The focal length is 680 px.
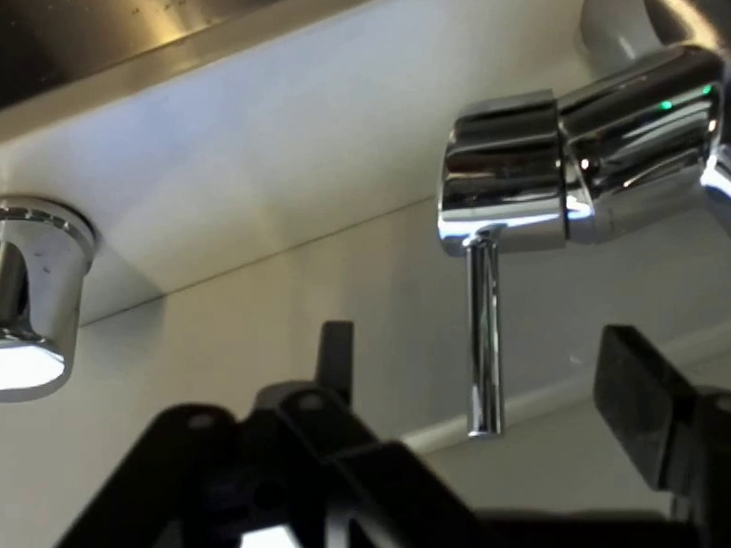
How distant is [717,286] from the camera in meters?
0.240

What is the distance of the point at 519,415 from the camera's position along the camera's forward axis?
244mm

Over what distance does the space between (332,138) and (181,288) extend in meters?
0.099

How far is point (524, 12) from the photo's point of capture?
236 millimetres

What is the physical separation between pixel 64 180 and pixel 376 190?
0.118 meters

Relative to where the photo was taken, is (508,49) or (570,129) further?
(508,49)

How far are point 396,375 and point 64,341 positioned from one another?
0.116 metres

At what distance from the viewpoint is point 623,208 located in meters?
0.195

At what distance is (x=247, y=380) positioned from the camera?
26.5 cm

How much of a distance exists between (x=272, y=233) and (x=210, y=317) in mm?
45

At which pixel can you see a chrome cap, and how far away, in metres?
[18,299], 0.223 metres

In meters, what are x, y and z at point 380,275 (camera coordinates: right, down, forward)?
(0.006, 0.001, 0.278)

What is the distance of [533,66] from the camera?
0.254m

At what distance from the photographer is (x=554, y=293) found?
0.253 m

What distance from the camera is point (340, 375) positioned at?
136mm

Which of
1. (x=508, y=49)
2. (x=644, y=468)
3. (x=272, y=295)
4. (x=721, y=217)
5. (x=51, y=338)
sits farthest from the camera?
(x=272, y=295)

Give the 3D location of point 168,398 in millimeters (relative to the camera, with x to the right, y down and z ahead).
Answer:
(-79, 50, 269)

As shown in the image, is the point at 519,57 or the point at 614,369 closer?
the point at 614,369
